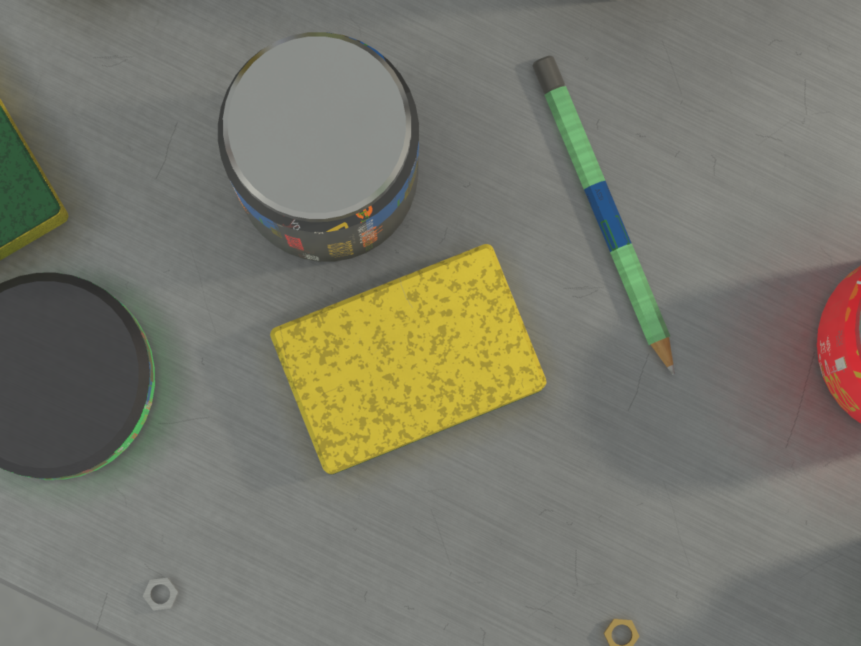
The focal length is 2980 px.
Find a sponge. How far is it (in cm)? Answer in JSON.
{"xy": [408, 359], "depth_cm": 122.9}
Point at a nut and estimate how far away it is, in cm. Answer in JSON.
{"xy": [149, 593], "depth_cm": 124.4}
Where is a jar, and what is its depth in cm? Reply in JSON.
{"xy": [321, 145], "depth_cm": 112.1}
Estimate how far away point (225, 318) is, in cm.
126.0
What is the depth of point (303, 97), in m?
1.122
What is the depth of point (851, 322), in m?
1.174
